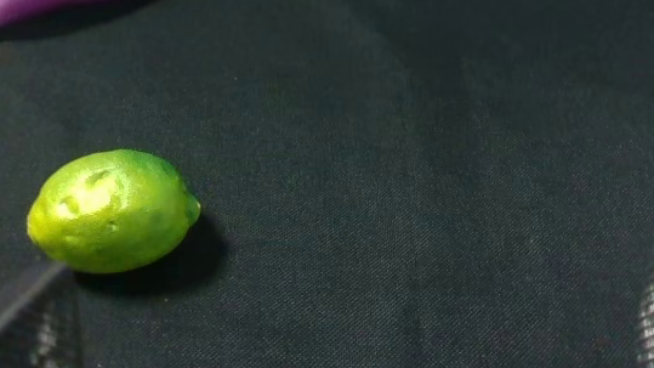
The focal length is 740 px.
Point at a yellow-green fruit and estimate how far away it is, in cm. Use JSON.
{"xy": [112, 210], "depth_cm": 37.7}
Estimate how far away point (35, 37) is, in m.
0.534
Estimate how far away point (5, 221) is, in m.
0.428
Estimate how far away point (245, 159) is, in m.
0.480
